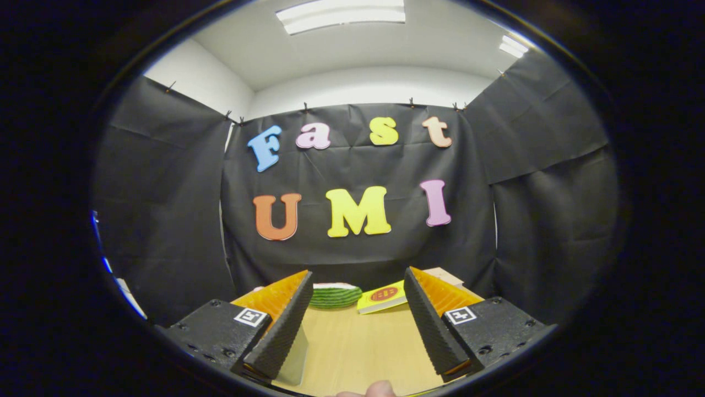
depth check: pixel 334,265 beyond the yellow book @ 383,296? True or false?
true

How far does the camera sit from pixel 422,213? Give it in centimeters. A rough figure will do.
~104 cm

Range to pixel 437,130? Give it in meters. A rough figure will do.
~1.16 m

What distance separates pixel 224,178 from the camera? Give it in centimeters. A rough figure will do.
~108 cm

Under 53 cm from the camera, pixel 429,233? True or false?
false

